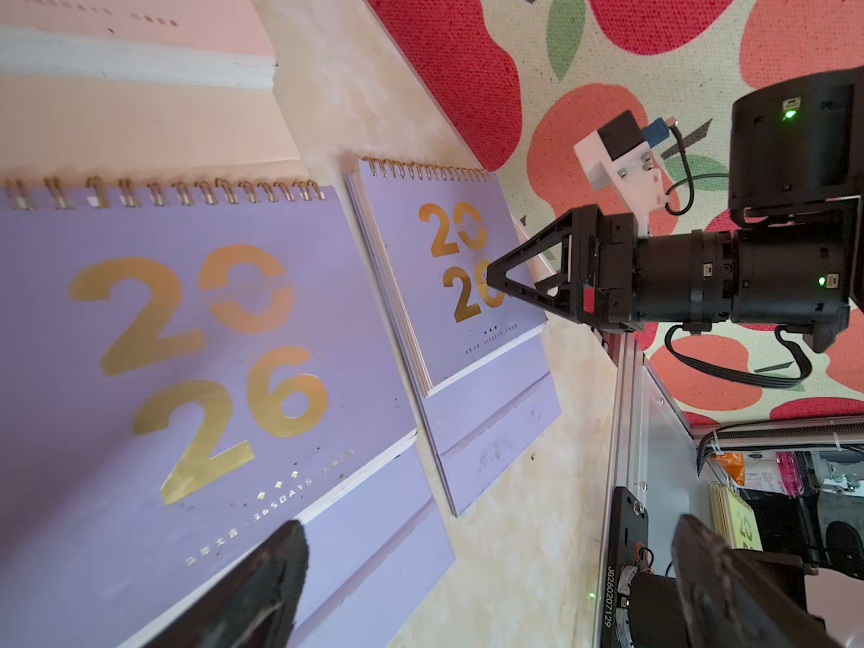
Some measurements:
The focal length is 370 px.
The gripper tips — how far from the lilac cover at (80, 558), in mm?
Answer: 134
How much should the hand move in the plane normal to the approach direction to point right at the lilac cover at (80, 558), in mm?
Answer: 130 left / 29 down
